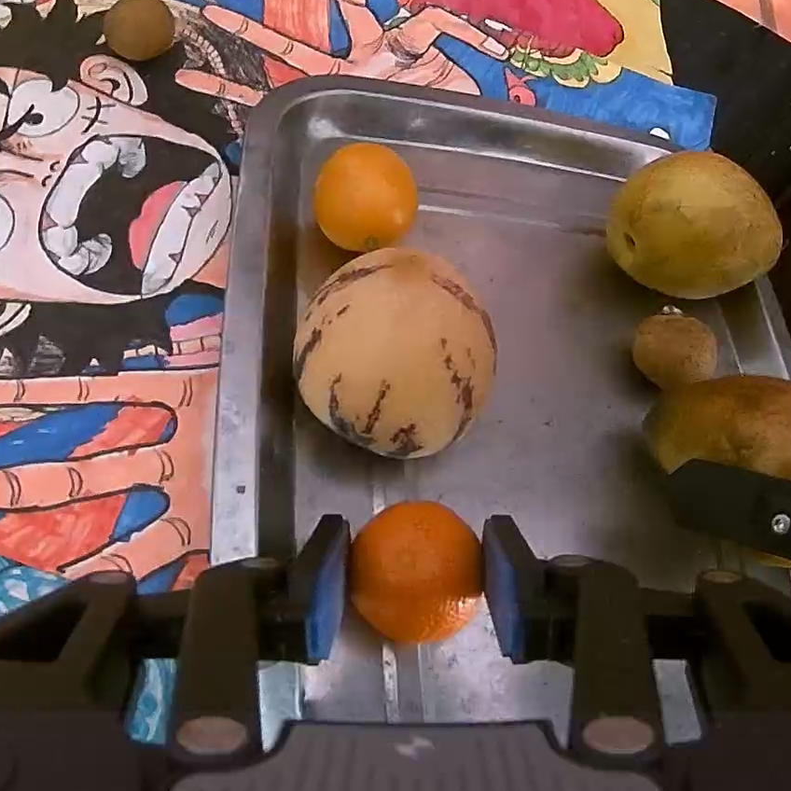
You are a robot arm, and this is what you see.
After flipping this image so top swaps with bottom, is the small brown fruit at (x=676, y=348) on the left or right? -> right
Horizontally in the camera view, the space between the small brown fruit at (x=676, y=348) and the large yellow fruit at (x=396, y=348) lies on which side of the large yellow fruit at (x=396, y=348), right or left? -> right
